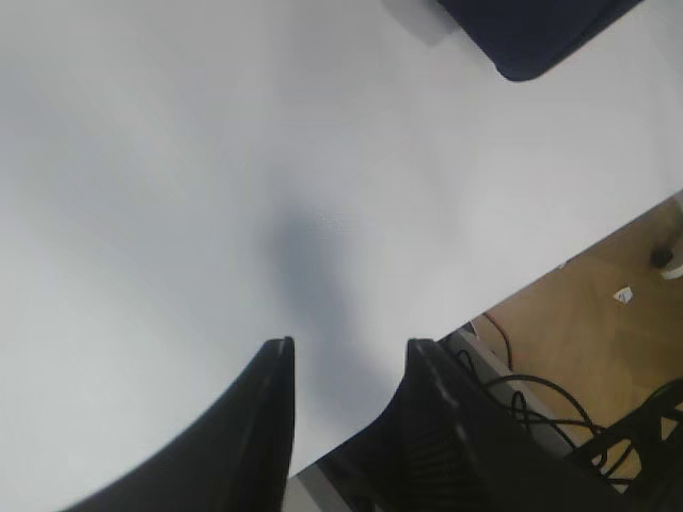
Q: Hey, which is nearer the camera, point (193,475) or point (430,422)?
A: point (193,475)
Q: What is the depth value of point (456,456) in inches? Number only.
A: 3.0
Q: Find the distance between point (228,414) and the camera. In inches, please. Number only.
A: 3.3
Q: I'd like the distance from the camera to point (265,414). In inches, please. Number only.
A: 3.4
